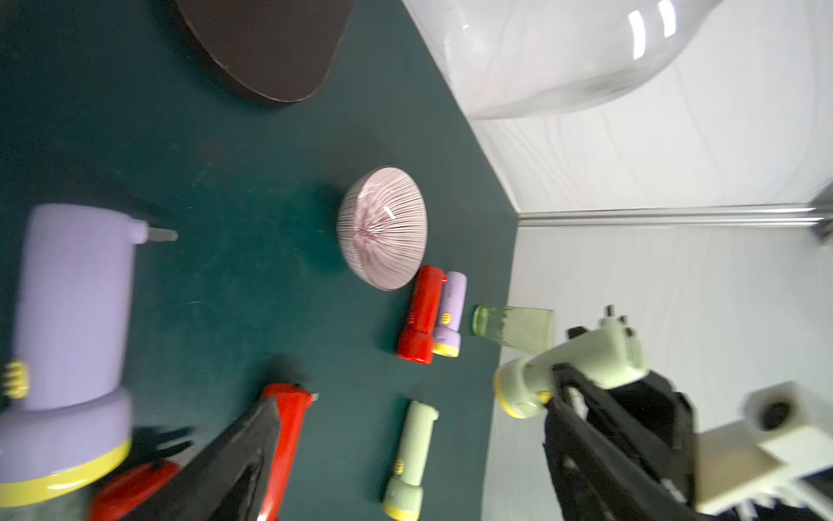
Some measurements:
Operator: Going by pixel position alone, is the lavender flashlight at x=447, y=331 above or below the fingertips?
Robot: above
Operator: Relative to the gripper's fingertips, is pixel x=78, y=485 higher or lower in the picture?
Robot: lower
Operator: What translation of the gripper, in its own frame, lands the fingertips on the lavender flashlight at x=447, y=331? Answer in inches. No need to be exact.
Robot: 2 right, 8 down and 11 forward
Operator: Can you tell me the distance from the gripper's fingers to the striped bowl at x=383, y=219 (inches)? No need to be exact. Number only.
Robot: 10
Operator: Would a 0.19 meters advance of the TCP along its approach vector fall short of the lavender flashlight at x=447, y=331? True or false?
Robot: true
